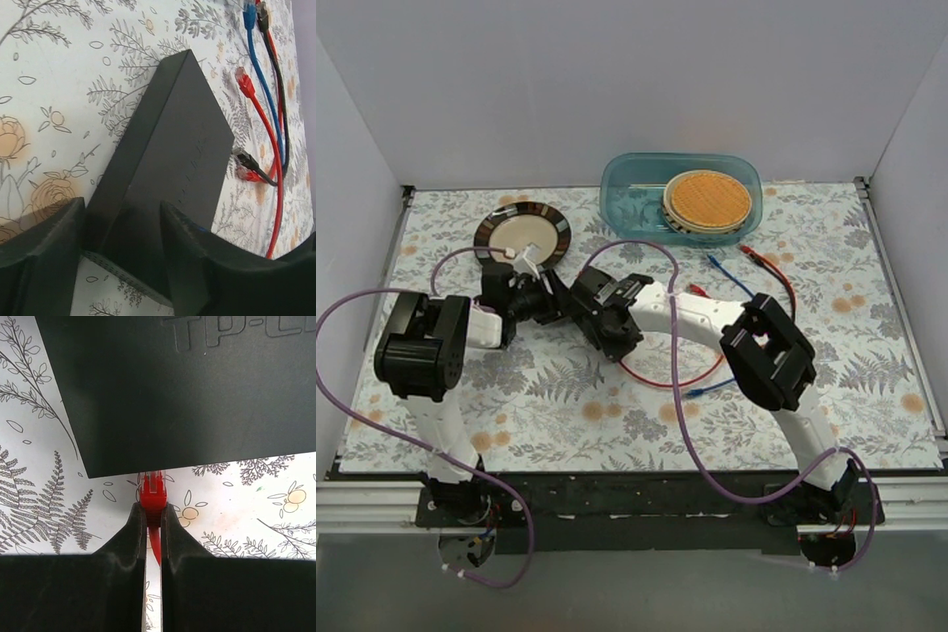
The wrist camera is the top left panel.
Input: Test item: indicate whether the box near <166, 155> is located left or right of the gripper.
A. right
B. left
Output: A
Input: How far must I push the gripper forward so the fingertips line up with the box near <166, 155>?
A. 23 mm
B. 37 mm
Output: B
